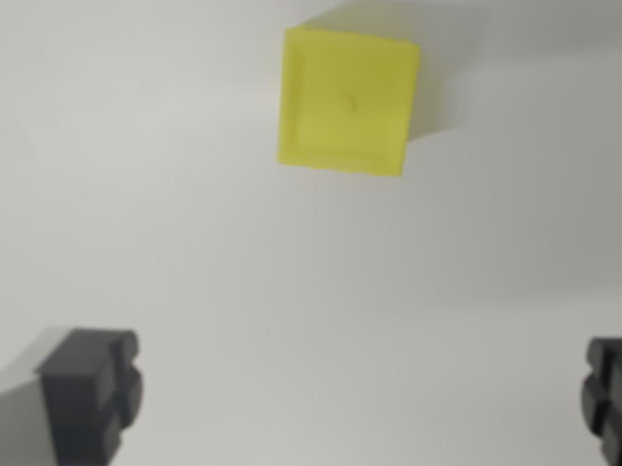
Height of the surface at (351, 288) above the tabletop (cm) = 0.0
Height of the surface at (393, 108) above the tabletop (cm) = 5.1
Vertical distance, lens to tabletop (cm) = 28.0
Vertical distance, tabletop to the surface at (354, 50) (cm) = 5.2
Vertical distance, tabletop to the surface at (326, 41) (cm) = 5.3
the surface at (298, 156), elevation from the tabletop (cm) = 5.3
